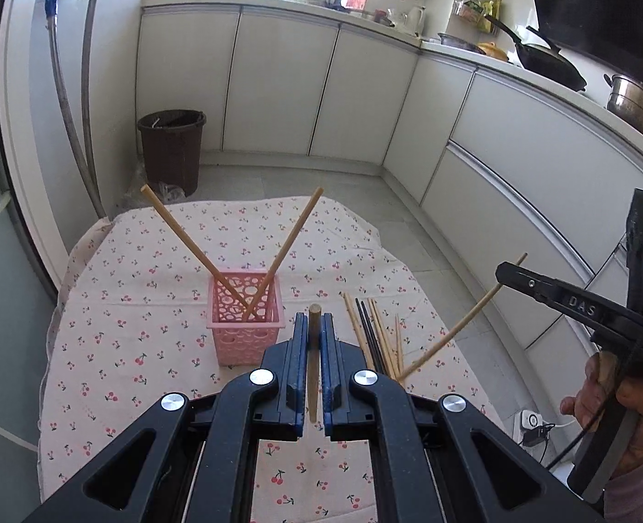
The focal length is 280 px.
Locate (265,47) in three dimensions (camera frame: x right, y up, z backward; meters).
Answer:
(-0.215, 0.834, -0.860)

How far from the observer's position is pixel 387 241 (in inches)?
42.08

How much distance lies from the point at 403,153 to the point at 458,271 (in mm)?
615

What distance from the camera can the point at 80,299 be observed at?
0.314m

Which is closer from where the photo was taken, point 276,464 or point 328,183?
point 276,464

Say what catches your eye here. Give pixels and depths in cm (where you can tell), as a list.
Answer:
- brown bin (173, 150): 81.0 cm
- pink perforated basket (244, 316)
- cherry-print tablecloth (132, 275): 37.5 cm

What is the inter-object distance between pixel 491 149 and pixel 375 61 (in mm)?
649

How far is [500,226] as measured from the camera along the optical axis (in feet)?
2.513

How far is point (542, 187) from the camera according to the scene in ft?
1.971

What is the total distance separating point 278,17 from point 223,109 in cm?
45.2

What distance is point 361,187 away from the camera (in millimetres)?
1354

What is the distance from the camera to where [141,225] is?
18.11 inches

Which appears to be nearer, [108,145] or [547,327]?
[547,327]

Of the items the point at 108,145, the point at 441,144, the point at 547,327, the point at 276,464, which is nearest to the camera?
the point at 276,464

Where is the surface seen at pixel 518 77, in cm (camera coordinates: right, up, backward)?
(60.9, 55.6, -57.0)

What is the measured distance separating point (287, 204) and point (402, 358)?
1.276 ft

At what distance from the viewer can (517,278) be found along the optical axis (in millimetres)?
189

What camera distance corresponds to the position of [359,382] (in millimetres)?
74
